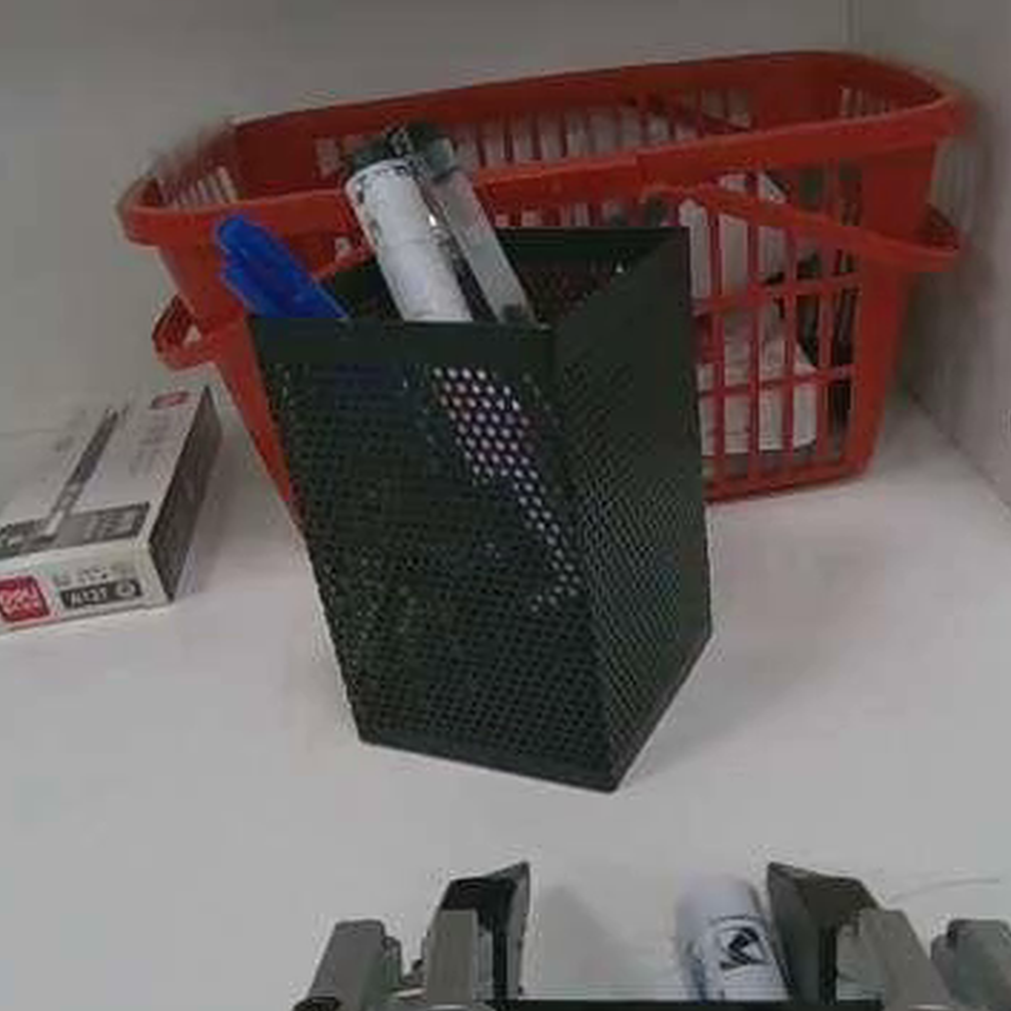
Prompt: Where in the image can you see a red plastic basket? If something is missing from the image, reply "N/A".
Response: (794, 224)

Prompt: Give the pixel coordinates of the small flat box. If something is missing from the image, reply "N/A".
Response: (95, 499)

